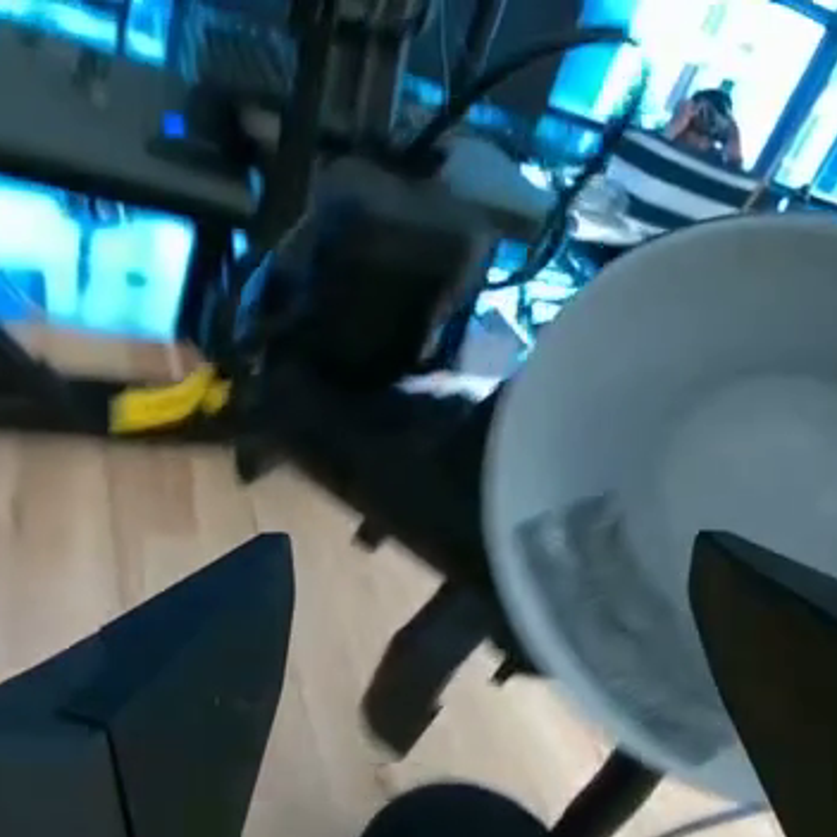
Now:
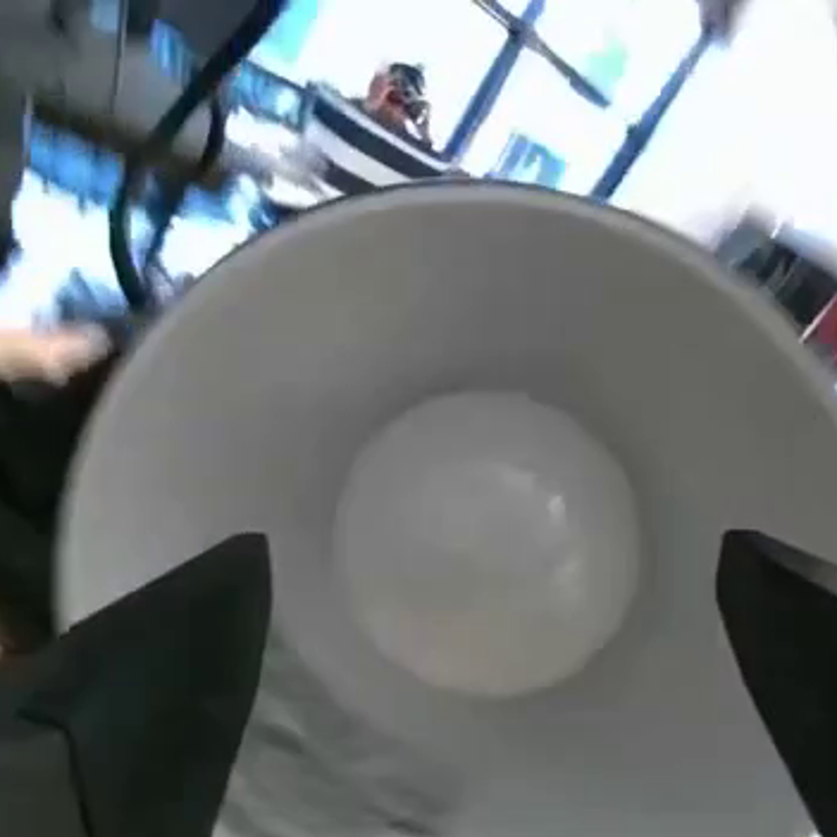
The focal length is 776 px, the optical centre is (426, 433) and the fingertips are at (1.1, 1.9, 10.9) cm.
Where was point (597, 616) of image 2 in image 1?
out of view
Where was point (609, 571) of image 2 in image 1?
out of view
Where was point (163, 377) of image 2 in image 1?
[544, 377]
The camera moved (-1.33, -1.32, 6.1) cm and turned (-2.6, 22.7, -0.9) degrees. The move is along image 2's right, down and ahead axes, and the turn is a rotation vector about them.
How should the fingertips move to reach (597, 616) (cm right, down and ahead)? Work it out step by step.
Match in image 1: out of view, so can't triangulate
Depth by eye ≈ 17.3 cm
Right of the camera = (x − centre x) × depth ÷ focal length = (597 − 426) × 17.3 ÷ 776 = 3.8 cm
Down from the camera = (y − centre y) × depth ÷ focal length = (616 − 433) × 17.3 ÷ 776 = 4.1 cm
Offset = (right, down, depth) − fingertips = (3.8, 4.1, 17.3) − (1.1, 1.9, 10.9) = (2.7, 2.2, 6.4) cm
Between the fingers? no
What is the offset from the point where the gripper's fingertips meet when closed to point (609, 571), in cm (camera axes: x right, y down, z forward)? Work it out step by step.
Match in image 1: out of view, so can't triangulate
Depth by eye ≈ 17.2 cm
Right of the camera = (x − centre x) × depth ÷ focal length = (609 − 426) × 17.2 ÷ 776 = 4.1 cm
Down from the camera = (y − centre y) × depth ÷ focal length = (571 − 433) × 17.2 ÷ 776 = 3.1 cm
Offset = (right, down, depth) − fingertips = (4.1, 3.1, 17.2) − (1.1, 1.9, 10.9) = (3.0, 1.2, 6.3) cm
Between the fingers? no
